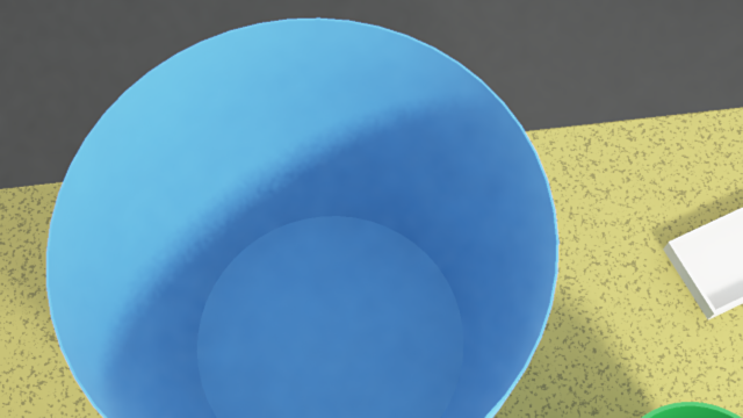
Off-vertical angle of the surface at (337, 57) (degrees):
2 deg
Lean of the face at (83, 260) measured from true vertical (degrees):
2 deg
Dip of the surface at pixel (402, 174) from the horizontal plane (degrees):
78 deg
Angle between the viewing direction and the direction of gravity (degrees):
23 deg
